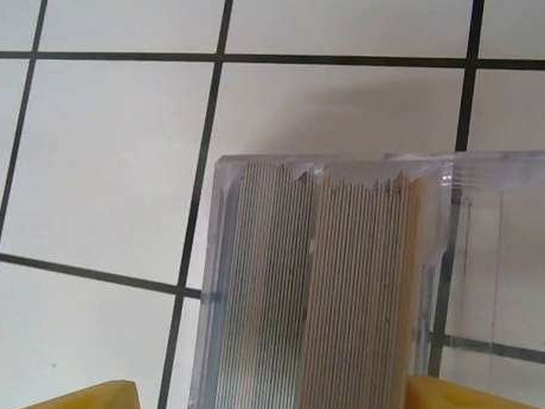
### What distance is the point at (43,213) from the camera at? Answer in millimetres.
212

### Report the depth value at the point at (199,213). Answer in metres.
0.192

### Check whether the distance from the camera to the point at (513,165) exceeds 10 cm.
yes

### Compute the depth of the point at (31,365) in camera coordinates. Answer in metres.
0.202

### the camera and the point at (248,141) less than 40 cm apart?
yes

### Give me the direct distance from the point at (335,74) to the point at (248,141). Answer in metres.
0.043

